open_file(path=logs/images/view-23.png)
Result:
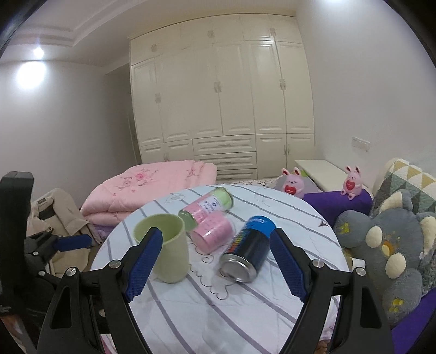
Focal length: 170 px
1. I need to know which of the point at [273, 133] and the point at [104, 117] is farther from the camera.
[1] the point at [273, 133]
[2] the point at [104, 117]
2
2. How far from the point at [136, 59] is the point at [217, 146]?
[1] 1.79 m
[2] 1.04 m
1
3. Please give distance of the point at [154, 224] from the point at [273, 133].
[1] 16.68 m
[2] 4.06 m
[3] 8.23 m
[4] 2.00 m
4
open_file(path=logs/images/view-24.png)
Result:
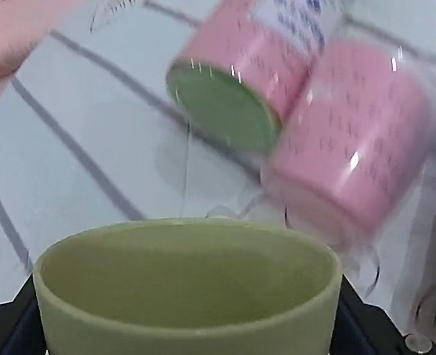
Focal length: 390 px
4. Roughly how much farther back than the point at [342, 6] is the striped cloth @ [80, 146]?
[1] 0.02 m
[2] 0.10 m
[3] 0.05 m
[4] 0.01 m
3
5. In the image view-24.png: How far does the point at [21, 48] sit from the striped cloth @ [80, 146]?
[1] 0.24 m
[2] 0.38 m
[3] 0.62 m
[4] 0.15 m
3
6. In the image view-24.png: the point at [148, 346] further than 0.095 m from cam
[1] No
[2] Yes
1
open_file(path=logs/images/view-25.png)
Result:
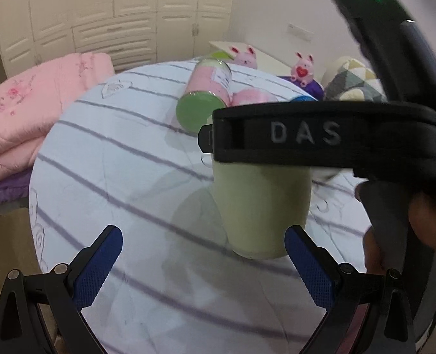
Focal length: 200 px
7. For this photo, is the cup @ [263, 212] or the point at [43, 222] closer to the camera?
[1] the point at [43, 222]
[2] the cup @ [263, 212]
2
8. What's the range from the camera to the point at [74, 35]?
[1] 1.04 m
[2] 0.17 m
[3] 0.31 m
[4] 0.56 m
1
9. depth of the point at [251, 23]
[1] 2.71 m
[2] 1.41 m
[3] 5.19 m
2
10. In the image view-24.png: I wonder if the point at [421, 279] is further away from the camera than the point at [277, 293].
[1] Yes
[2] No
1
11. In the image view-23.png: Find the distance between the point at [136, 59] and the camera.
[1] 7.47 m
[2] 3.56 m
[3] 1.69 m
3
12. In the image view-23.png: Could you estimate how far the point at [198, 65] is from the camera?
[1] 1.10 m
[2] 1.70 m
2
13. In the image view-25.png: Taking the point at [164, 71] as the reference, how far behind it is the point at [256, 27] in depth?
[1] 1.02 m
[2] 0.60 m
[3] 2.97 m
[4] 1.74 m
1
